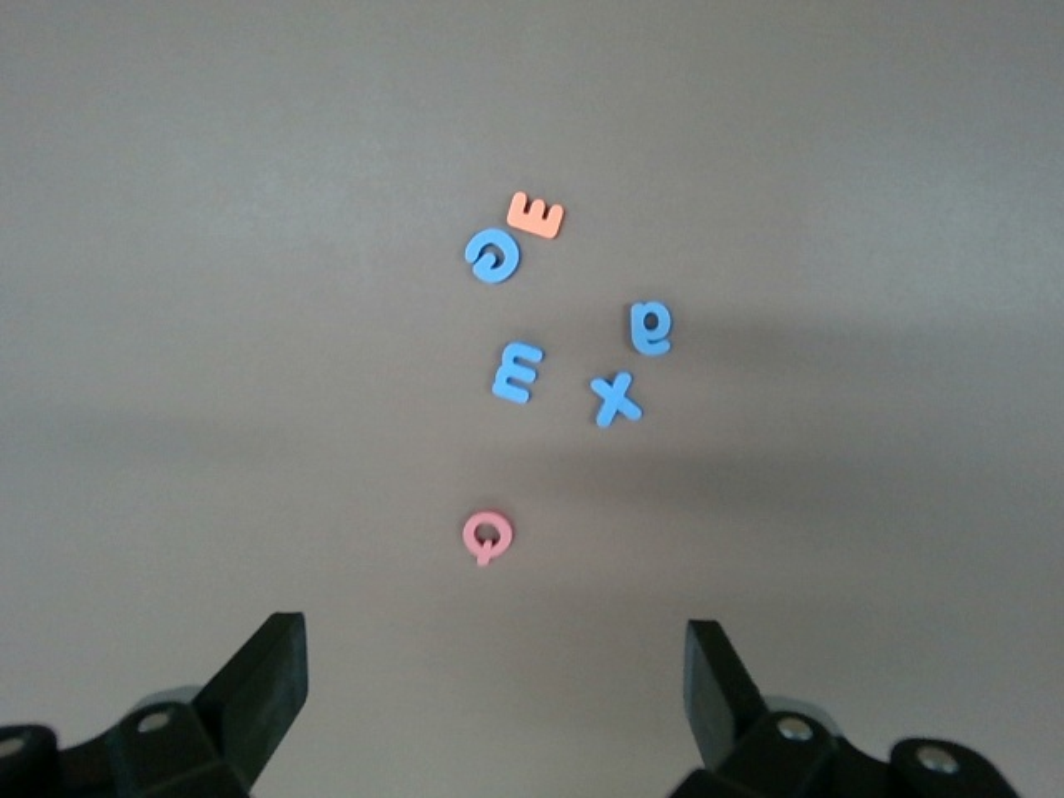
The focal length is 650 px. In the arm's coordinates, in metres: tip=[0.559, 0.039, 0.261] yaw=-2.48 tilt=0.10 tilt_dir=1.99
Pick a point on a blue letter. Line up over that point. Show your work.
Blue letter: pixel (489, 270)
Where the gripper would land: (530, 427)
Offset right in the picture ≈ -0.024 m
Offset up in the picture ≈ 0.102 m
Picture right, in the arm's axes = (cos(yaw), sin(yaw)) = (cos(-2.48), sin(-2.48)) = (-0.789, -0.614)
Picture up, in the arm's axes = (-sin(yaw), cos(yaw)) = (0.614, -0.789)
Move = offset right · picture right + offset up · picture up = -0.024 · (-0.789, -0.614) + 0.102 · (0.614, -0.789) = (0.082, -0.066) m
Target = tip + move = (0.559, 0.039) + (0.082, -0.066) = (0.641, -0.027) m
Distance to move = √(0.082² + (-0.066)²) = 0.105 m
Already lined up (within 0.02 m)? 0.105 ≥ 0.02, so no
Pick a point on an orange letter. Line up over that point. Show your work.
Orange letter: pixel (541, 220)
Where the gripper would land: (530, 427)
Offset right in the picture ≈ 0.009 m
Offset up in the picture ≈ 0.131 m
Picture right, in the arm's axes = (cos(yaw), sin(yaw)) = (cos(-2.48), sin(-2.48)) = (-0.789, -0.614)
Picture up, in the arm's axes = (-sin(yaw), cos(yaw)) = (0.614, -0.789)
Move = offset right · picture right + offset up · picture up = 0.009 · (-0.789, -0.614) + 0.131 · (0.614, -0.789) = (0.073, -0.109) m
Target = tip + move = (0.559, 0.039) + (0.073, -0.109) = (0.632, -0.070) m
Distance to move = √(0.073² + (-0.109)²) = 0.131 m
Already lined up (within 0.02 m)? 0.131 ≥ 0.02, so no
